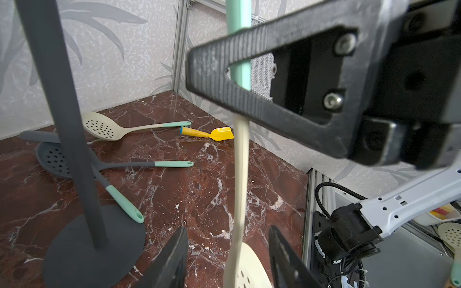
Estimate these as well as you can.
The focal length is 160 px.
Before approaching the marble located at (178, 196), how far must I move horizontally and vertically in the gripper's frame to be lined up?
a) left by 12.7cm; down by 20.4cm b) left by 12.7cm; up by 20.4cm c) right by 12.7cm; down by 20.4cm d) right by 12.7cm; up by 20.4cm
a) left by 12.7cm; down by 20.4cm
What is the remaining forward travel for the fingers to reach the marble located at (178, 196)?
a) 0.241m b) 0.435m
a) 0.241m
